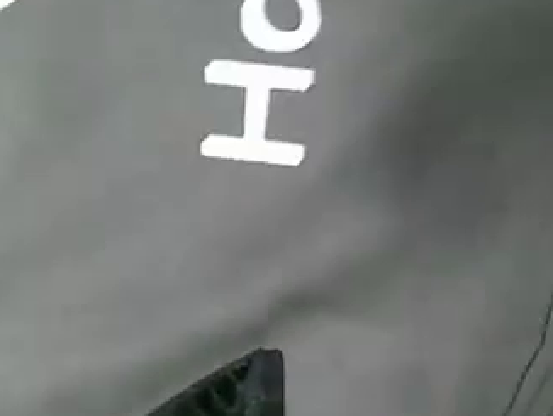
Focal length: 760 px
Tell me the distance from the viewpoint to the surface at (x=31, y=80). I need it in mm. -> 150
Tell me the distance from the viewpoint to the surface at (x=379, y=219). I need it in mm. -> 153
Tell me the distance from the viewpoint to the surface at (x=338, y=172). I need it in mm. -> 150
